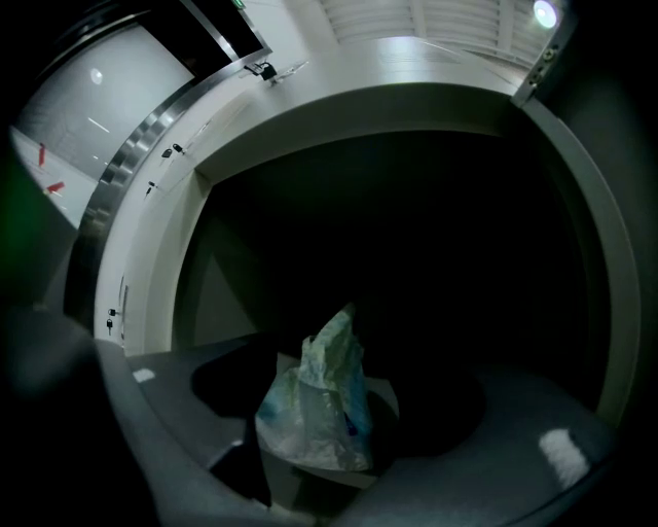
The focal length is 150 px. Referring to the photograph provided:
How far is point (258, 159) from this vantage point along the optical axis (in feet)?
0.33

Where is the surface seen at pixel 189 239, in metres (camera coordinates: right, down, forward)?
(-0.131, -0.020, 0.114)

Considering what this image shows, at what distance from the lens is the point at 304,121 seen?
0.08 m

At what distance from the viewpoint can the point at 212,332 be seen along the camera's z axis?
16.2 cm

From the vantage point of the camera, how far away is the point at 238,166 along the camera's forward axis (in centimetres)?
10.6

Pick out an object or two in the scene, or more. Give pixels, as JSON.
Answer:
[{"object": "crumpled pale plastic bag", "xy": [311, 407]}]

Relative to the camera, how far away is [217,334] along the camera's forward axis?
0.17 m

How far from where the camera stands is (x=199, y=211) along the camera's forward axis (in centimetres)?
12.1

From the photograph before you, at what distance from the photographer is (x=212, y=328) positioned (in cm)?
16.3

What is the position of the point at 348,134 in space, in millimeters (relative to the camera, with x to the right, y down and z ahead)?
(10, -75, 77)

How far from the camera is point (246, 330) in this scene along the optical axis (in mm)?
211
